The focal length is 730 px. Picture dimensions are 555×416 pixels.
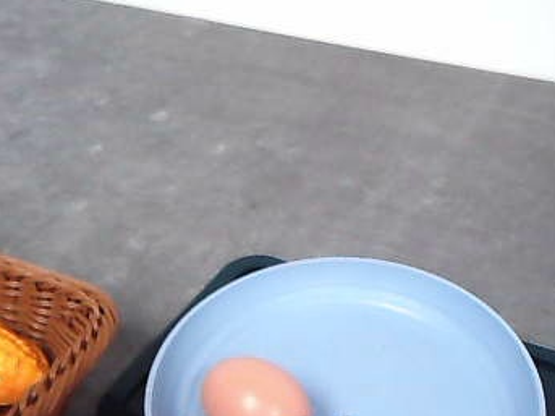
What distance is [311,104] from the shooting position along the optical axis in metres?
0.679

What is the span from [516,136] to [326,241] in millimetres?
215

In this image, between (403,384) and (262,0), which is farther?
(262,0)

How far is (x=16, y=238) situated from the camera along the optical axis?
1.736ft

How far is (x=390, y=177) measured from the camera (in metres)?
0.574

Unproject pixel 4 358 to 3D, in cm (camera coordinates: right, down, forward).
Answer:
(-13.7, 7.6, 37.2)

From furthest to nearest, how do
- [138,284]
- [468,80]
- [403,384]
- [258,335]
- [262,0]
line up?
[262,0] → [468,80] → [138,284] → [258,335] → [403,384]

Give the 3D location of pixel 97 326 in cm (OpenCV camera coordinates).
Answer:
(-8.9, 5.9, 36.5)

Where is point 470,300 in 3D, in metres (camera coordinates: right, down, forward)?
(0.110, 0.052, 0.409)

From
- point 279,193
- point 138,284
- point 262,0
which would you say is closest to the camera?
point 138,284

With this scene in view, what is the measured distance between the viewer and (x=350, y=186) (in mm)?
566

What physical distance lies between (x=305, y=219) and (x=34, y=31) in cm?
46.1

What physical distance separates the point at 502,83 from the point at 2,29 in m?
0.541

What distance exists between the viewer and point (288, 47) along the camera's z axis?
781 mm

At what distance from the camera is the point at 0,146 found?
25.08 inches

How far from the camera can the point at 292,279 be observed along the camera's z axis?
439mm

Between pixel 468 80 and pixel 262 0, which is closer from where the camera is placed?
pixel 468 80

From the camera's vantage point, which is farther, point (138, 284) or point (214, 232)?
point (214, 232)

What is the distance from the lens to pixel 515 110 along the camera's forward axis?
652 mm

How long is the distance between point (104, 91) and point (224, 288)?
1.154 ft

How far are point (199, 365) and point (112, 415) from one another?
0.052 metres

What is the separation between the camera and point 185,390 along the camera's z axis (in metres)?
0.378

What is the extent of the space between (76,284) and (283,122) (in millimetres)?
305
